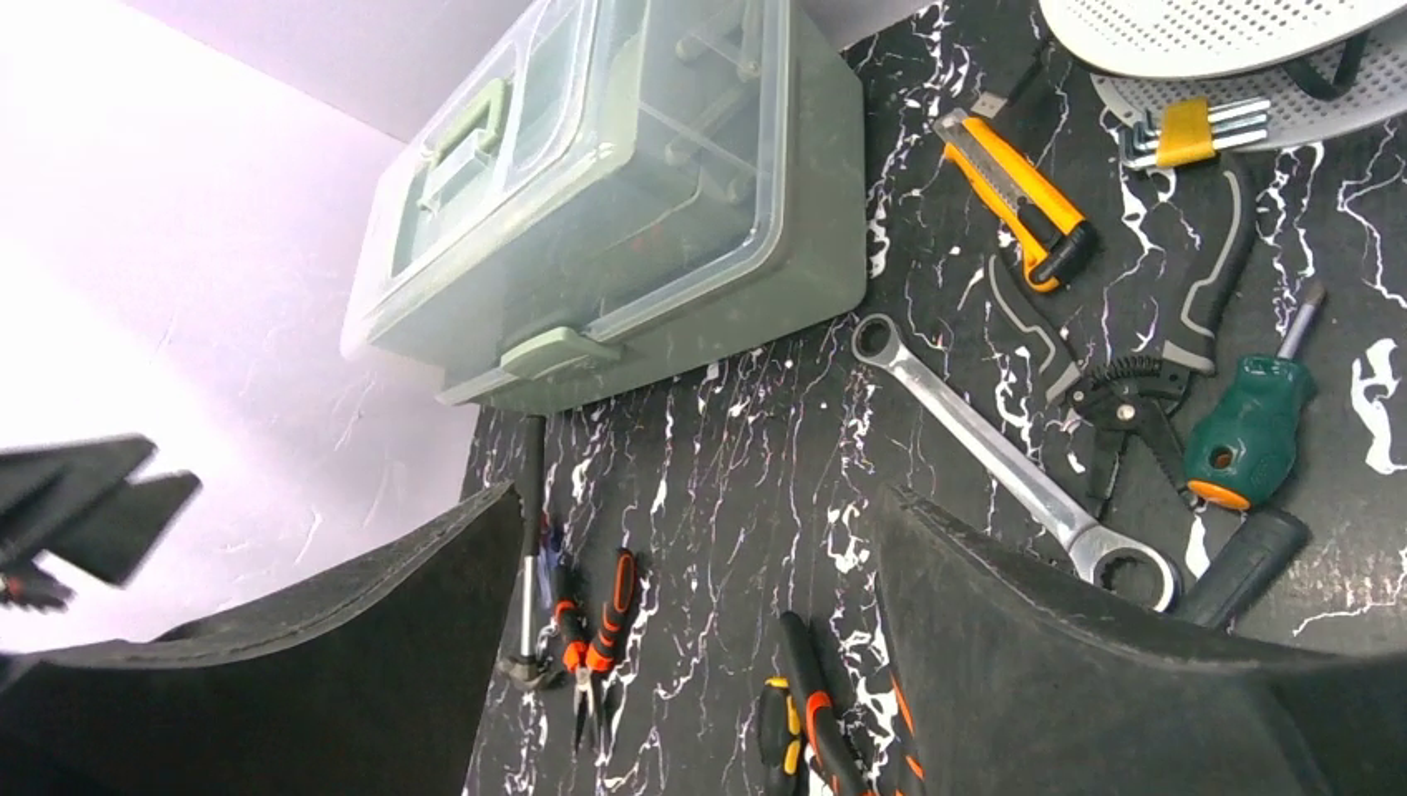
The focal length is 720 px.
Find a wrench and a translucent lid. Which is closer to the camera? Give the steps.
Wrench: pixel (1097, 548), depth ≈ 32.2 cm
Translucent lid: pixel (578, 198), depth ≈ 38.0 cm
Compare the depths: 32.2 < 38.0
Closer: wrench
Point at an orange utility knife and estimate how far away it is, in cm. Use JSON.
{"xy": [1052, 231], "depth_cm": 36.8}
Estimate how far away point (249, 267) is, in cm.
75.4
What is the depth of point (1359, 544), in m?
0.265
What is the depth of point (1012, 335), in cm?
39.0
